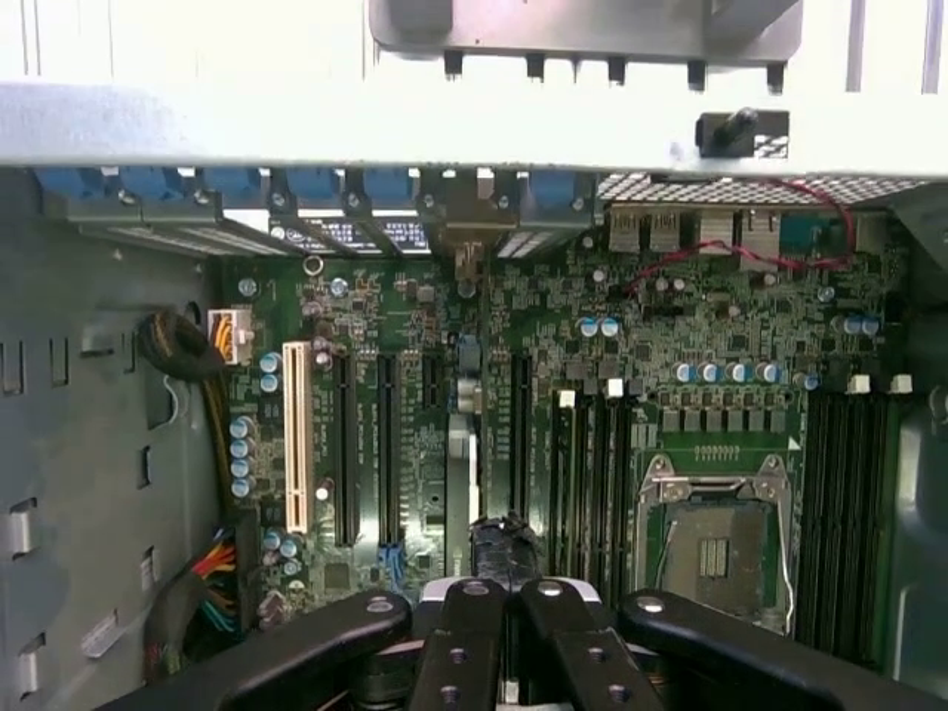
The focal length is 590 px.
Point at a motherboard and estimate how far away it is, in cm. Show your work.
Pixel: (616, 406)
Edges: (232, 421), (887, 435)
Size in the image = √((887 - 232)² + (435 - 421)²) = 655 px
True size ≈ 31.0 cm
Distance from the camera = focal length × true size / size in the image = 590 × 31.0 / 655 = 27.9 cm
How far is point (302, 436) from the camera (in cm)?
26.1
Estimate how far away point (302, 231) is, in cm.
18.7
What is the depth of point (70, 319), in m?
0.17
